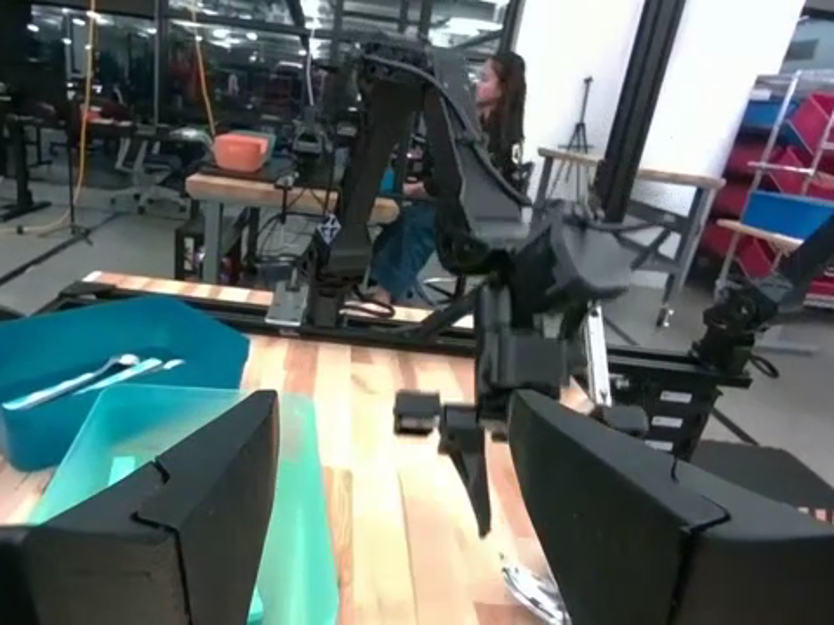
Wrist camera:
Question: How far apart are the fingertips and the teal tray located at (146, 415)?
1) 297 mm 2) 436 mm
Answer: 2) 436 mm

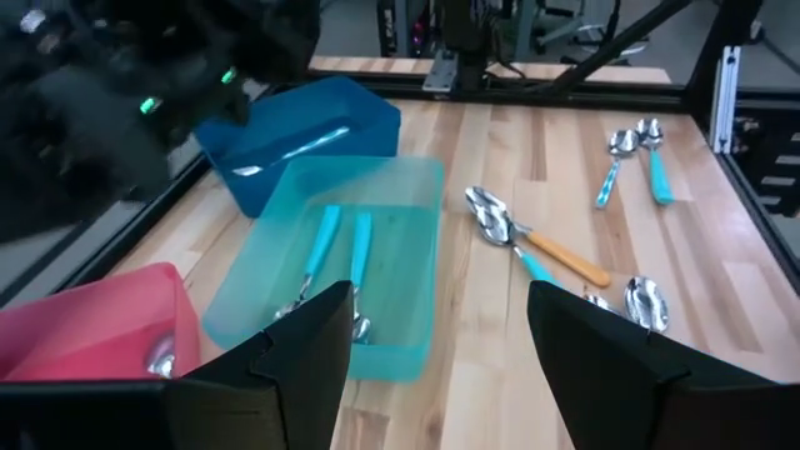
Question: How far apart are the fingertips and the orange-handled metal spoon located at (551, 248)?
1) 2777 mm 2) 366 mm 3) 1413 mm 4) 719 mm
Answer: 2) 366 mm

